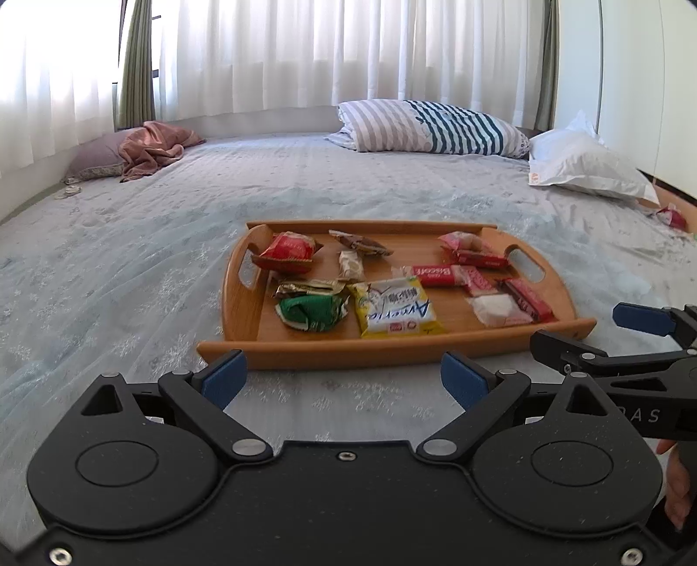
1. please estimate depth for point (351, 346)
24.1cm
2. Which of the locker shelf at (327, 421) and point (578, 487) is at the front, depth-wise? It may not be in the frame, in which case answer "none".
none
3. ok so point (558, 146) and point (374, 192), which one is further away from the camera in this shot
point (558, 146)
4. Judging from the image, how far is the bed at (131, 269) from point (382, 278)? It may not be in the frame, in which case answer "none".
30.9cm
